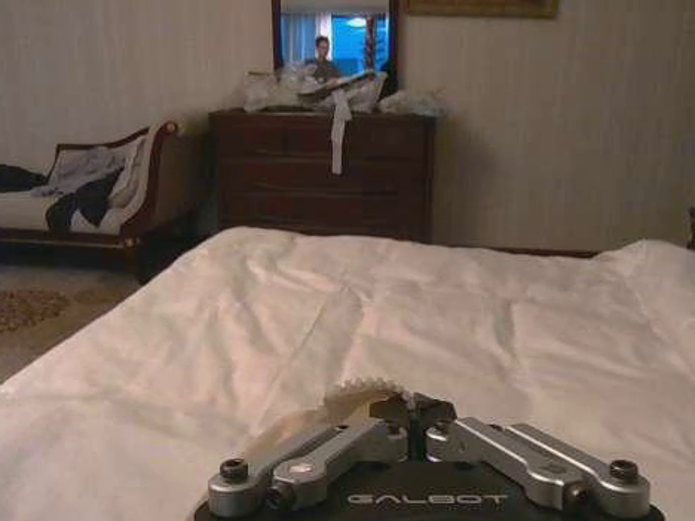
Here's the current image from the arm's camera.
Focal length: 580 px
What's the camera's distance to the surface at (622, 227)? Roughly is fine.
Around 3.4 metres.

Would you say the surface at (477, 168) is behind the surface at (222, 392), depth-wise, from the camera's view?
yes

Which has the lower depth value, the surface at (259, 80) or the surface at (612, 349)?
That would be the surface at (612, 349).

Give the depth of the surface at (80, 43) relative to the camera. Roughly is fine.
That's 3.6 metres.

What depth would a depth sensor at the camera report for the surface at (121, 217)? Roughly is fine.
Its depth is about 3.1 metres.

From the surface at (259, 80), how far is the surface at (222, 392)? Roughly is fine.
Around 2.5 metres, point to point.

